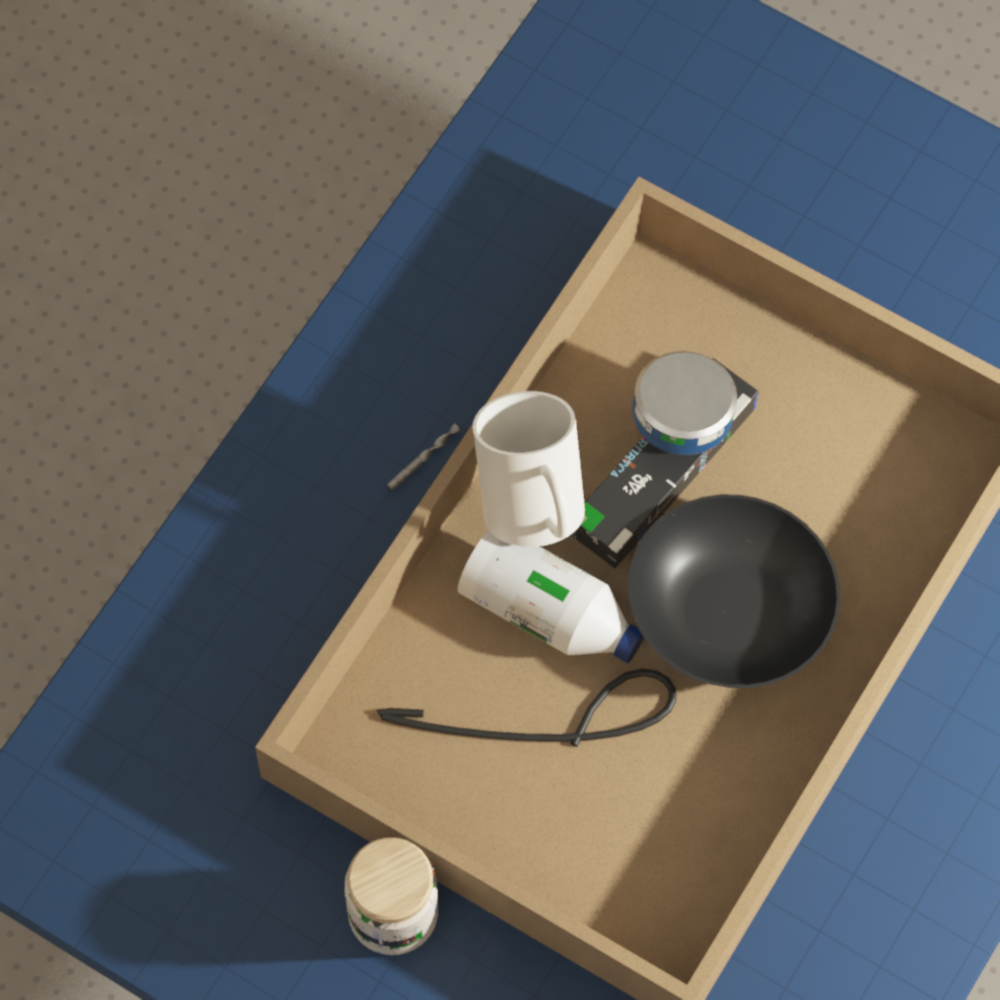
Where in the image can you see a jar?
(391, 896)

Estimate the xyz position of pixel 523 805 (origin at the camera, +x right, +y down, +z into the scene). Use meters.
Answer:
(0.019, 0.247, 2.736)

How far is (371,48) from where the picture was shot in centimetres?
406.1

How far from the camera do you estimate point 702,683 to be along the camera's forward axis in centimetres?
277.7

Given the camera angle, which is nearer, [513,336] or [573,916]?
[573,916]

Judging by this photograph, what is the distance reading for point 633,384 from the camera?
2.883 metres

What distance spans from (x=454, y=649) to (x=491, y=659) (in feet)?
0.104

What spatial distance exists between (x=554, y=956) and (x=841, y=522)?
445 millimetres

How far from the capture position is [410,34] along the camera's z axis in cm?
406.9

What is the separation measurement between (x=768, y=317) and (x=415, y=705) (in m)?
0.464

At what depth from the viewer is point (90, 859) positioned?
2.719m

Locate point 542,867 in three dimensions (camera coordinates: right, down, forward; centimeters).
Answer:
(3.4, 29.5, 271.5)

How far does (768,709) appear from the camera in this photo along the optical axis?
9.084 feet

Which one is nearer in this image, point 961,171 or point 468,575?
point 468,575

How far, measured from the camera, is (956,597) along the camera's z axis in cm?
281.1

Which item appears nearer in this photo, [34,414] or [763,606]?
[763,606]

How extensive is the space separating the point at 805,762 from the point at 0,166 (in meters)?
1.619

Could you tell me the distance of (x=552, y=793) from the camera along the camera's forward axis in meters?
2.740

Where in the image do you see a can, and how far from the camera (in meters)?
(684, 403), 2.790 meters
